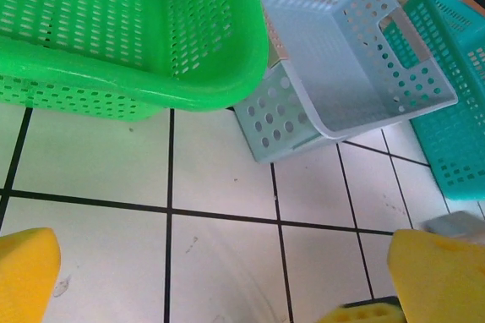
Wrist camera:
Operator: Is there more horizontal room between the green basket @ 127,19 and the right edge of the photo than between it and the left edge?
Robot: yes
Operator: Is the light blue basket @ 342,85 closer to the left or right edge of the photo?
Robot: right
Operator: Which side of centre, right or left, is the only one the part of the light blue basket @ 342,85 is present in?
Robot: right
